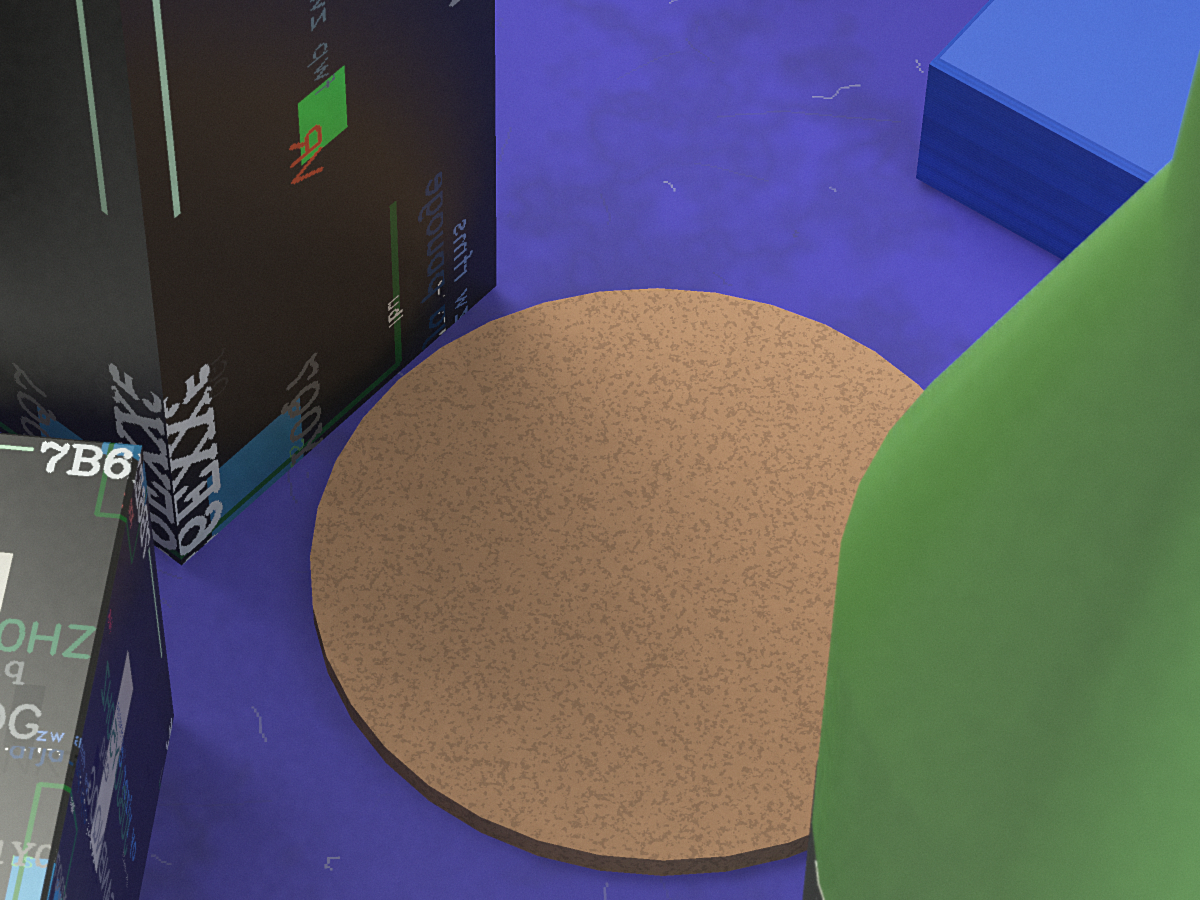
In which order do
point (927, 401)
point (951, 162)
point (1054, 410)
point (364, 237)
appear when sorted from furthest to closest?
point (951, 162) > point (364, 237) > point (927, 401) > point (1054, 410)

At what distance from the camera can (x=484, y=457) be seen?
603mm

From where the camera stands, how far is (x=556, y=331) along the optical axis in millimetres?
617

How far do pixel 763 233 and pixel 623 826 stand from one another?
110 millimetres

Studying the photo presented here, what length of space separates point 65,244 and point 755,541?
0.108 metres

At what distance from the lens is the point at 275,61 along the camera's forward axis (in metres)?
0.539

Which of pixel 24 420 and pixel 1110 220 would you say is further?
pixel 24 420

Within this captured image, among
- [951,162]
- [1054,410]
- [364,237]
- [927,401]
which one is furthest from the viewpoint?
[951,162]

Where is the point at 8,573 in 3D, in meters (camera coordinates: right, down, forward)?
(-0.073, 0.015, 0.517)

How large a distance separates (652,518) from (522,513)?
0.73 inches

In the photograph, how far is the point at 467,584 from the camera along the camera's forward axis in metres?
0.590

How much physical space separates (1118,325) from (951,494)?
0.027 meters

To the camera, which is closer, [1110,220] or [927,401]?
[1110,220]

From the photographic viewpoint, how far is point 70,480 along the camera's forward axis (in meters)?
0.526

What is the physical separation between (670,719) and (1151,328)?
258 mm

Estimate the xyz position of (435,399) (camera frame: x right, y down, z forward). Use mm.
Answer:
(-24, -7, 609)

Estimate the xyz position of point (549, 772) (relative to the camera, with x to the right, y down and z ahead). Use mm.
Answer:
(-7, 44, 571)

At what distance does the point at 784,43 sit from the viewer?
657mm

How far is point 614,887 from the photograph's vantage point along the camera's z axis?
56.5 cm

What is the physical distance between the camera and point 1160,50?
620 millimetres

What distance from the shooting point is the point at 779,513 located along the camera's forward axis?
598mm

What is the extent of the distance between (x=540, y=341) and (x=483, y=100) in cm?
4.2
